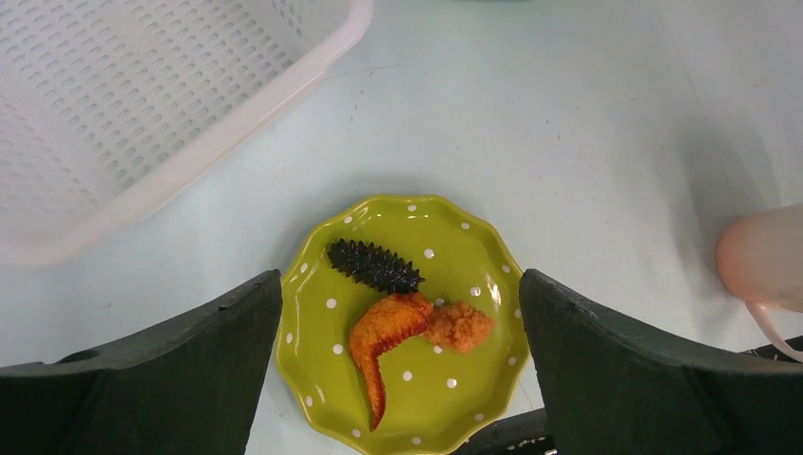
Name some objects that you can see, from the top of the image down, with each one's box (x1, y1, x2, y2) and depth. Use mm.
1. white plastic basket: [0, 0, 372, 267], 320 mm
2. green polka dot plate: [276, 195, 529, 455], 311 mm
3. pink cup: [717, 204, 803, 362], 320 mm
4. fried chicken wing: [348, 292, 433, 431], 282 mm
5. fried chicken wing: [422, 300, 494, 355], 287 mm

